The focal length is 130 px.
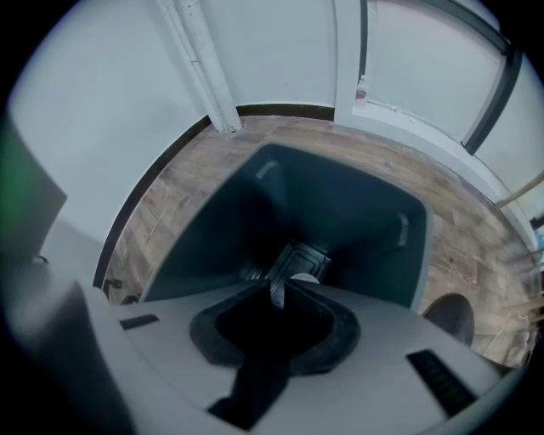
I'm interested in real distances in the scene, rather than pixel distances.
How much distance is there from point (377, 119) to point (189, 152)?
119.2 cm

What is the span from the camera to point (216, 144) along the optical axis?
720 millimetres

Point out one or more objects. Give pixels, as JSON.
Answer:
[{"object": "cup", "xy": [303, 277]}]

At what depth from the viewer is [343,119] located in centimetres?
55.7

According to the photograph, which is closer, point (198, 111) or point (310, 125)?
point (310, 125)

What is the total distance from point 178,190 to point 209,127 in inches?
27.26

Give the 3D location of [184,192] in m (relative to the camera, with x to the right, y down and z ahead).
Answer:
(-0.471, -0.116, 0.565)

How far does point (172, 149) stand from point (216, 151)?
473mm

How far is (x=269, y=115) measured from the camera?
2.488ft

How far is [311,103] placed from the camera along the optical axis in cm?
58.1

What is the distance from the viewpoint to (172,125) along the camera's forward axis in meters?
0.680

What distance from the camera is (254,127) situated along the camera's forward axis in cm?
72.4

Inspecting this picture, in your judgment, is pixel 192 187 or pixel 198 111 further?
pixel 198 111

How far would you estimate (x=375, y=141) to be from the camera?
495mm

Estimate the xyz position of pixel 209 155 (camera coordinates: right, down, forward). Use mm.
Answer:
(-404, -359, 671)

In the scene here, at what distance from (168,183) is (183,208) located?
32.6 centimetres

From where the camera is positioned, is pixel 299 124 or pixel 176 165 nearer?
pixel 299 124

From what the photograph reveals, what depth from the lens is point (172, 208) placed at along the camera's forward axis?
0.534 meters
